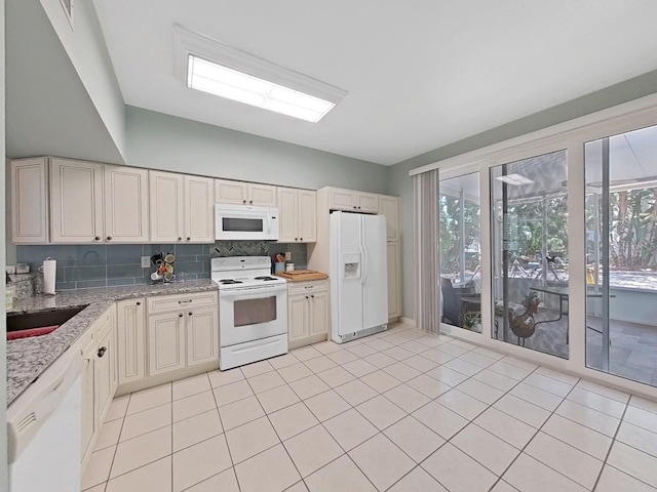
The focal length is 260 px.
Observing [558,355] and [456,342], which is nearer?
[558,355]

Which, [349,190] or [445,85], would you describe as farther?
[349,190]

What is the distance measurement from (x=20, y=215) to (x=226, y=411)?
229cm

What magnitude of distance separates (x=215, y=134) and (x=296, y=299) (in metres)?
2.16

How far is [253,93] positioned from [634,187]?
134 inches

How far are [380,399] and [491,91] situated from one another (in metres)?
2.89

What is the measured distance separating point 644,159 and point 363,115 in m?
2.47

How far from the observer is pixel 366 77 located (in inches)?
84.8

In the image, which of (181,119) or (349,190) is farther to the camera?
(349,190)

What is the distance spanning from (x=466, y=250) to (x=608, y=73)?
6.80 feet

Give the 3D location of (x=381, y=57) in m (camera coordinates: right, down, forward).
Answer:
(0.39, -1.39, 1.94)

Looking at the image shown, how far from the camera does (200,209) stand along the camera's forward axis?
2852mm

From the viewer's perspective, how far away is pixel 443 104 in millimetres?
2582

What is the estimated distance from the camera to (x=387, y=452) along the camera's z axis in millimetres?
1665

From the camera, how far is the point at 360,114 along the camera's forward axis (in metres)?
2.78

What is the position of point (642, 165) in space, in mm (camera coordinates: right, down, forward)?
(2694, -692, 2258)

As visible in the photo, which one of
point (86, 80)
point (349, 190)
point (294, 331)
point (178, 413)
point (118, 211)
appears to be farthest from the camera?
point (349, 190)

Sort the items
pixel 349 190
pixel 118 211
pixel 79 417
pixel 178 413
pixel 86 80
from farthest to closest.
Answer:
pixel 349 190
pixel 118 211
pixel 178 413
pixel 86 80
pixel 79 417

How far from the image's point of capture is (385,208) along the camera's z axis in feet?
13.5

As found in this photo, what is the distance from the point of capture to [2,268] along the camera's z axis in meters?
0.67

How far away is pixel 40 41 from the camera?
3.33ft

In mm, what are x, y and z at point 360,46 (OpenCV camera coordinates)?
(225, -1390, 1829)

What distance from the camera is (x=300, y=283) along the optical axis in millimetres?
3291
